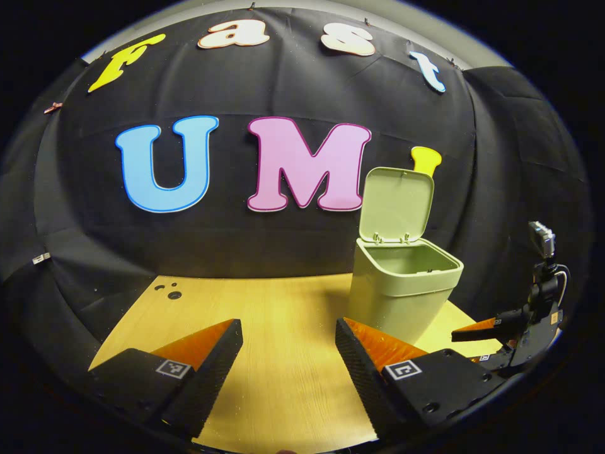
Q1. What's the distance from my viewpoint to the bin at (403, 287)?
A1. 29.4cm

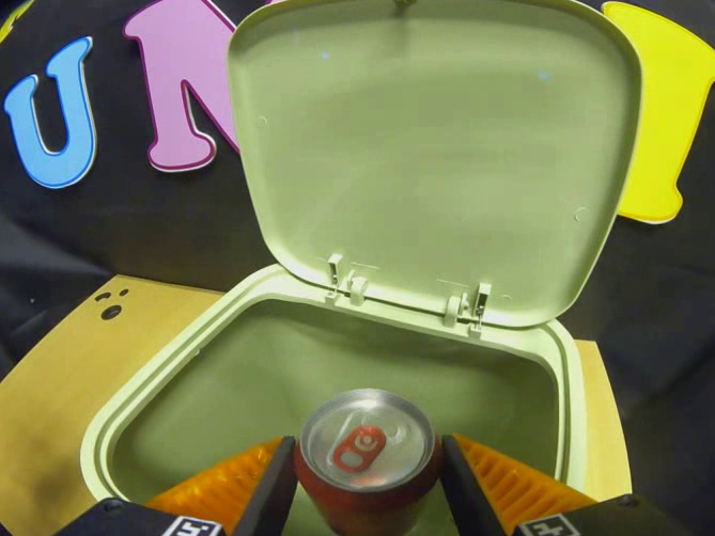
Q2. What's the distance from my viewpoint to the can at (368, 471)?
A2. 10.3cm

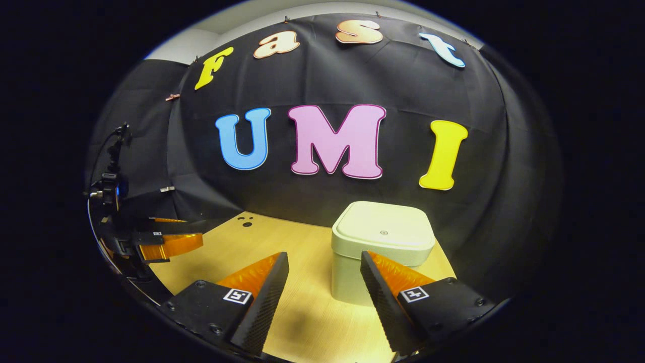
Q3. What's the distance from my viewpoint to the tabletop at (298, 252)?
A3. 59.6cm

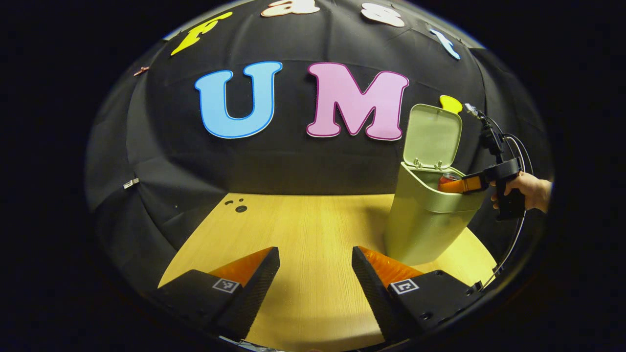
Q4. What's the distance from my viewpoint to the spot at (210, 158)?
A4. 52.4cm

